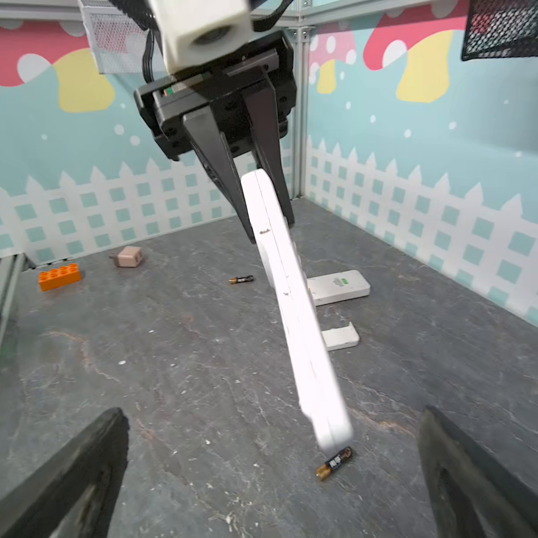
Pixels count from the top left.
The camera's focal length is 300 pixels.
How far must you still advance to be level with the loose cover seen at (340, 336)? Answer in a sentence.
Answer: Along where the gripper points, the separation between its tips and the loose cover seen at (340, 336) is 28.1 cm.
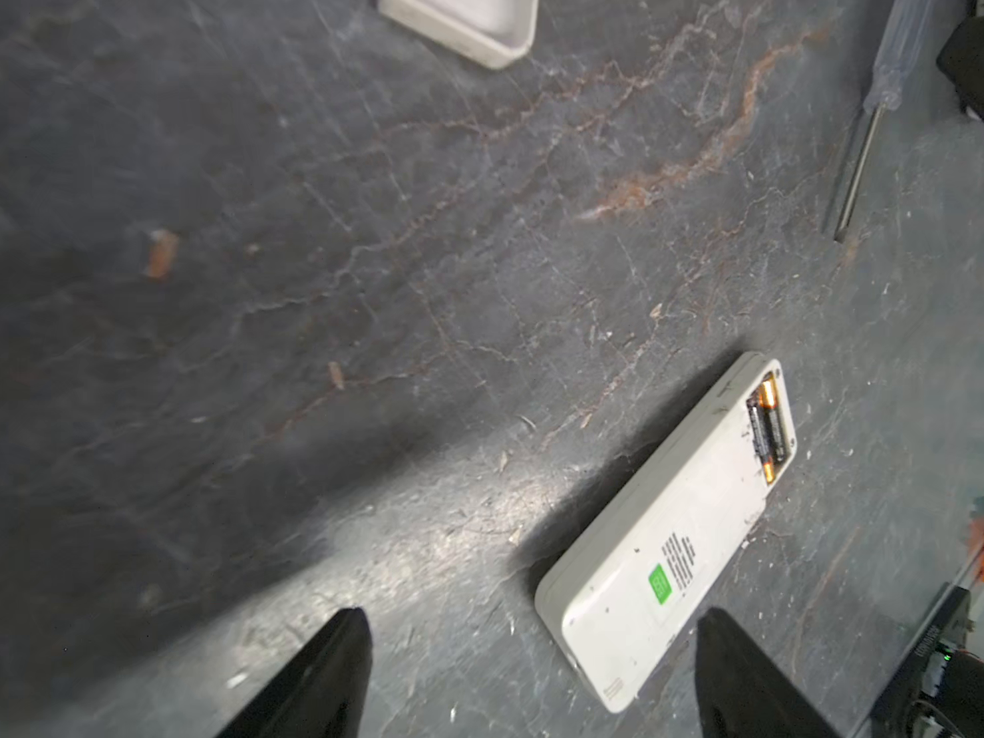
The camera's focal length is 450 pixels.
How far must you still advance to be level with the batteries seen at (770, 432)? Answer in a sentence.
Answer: Along where the gripper points, the separation between its tips and the batteries seen at (770, 432) is 10.0 cm.
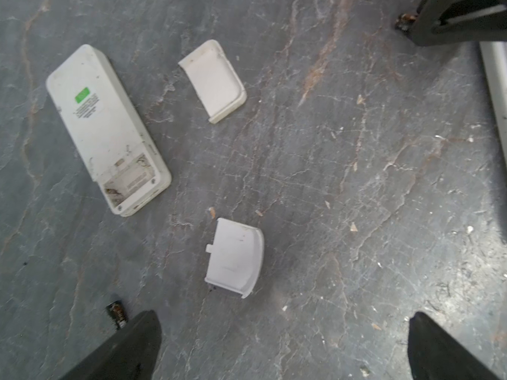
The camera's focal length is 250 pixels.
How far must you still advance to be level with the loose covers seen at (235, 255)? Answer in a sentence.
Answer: Along where the gripper points, the separation between its tips and the loose covers seen at (235, 255) is 9.1 cm.
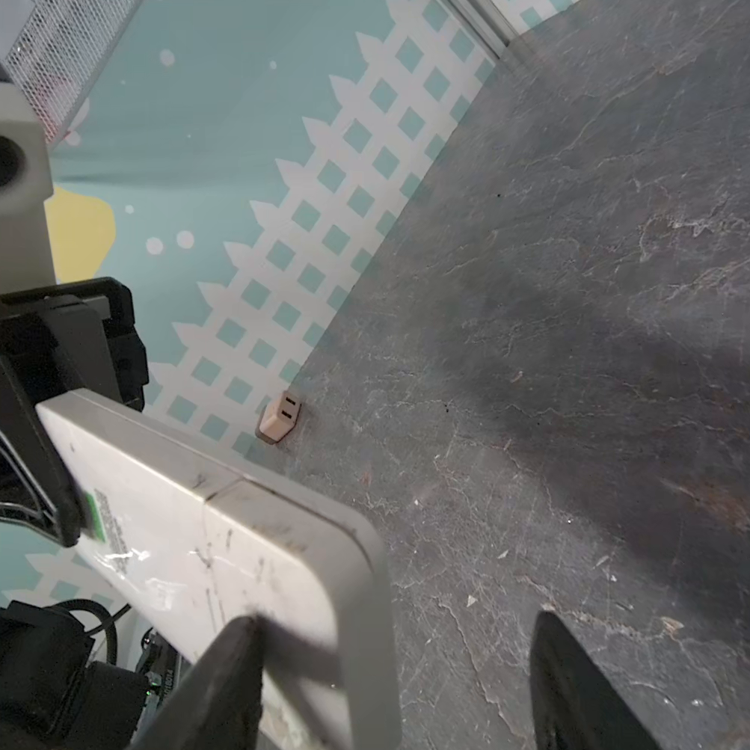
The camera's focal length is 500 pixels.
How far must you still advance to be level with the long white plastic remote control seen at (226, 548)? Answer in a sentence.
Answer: Along where the gripper points, the separation between its tips and the long white plastic remote control seen at (226, 548) is 1.1 cm.
